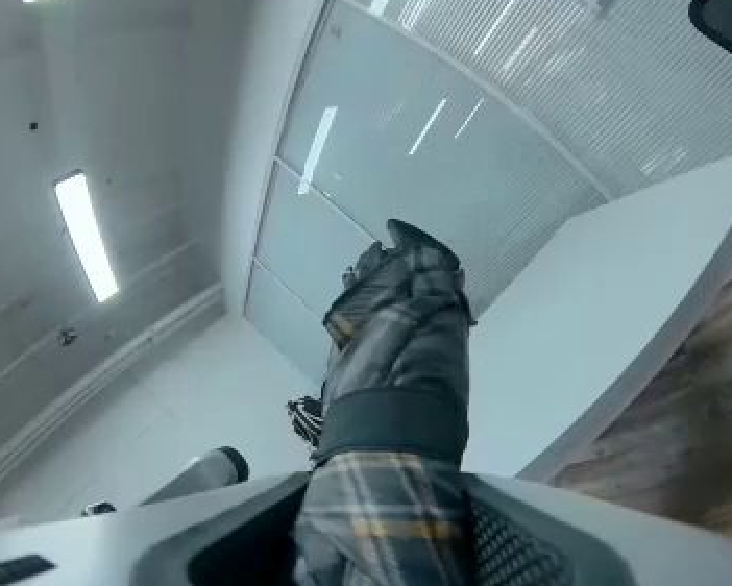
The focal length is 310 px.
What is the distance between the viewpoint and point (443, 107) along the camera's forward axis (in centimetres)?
131.8

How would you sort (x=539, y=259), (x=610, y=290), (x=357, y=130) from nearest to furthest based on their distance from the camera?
(x=610, y=290) → (x=539, y=259) → (x=357, y=130)

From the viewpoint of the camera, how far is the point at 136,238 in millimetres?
2671

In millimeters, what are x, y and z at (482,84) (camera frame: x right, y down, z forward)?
(487, -905, 1170)

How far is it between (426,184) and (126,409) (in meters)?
3.237

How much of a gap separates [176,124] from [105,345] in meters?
2.164

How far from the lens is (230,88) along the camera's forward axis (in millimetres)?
1889

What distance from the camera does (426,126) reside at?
4.620ft

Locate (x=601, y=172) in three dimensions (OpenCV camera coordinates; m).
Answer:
(0.970, -0.518, 1.073)

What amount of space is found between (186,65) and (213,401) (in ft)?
9.584

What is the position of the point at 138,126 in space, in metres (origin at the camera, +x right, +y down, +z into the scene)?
(-1.818, -1.331, 2.087)

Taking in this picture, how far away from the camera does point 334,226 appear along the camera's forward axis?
203.6 centimetres

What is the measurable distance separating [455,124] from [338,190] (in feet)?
2.658

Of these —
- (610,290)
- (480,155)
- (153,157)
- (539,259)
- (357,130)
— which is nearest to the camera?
(610,290)

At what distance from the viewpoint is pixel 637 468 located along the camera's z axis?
2.599 ft

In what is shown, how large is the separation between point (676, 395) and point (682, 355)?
205 mm

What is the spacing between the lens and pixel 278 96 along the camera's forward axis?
68.70 inches

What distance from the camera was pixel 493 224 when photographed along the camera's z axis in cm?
147.1

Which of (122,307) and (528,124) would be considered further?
(122,307)

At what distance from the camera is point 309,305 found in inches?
102.75

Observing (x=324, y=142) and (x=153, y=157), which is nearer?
(x=324, y=142)

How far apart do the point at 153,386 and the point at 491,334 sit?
10.360 ft

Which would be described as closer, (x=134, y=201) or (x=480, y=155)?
(x=480, y=155)
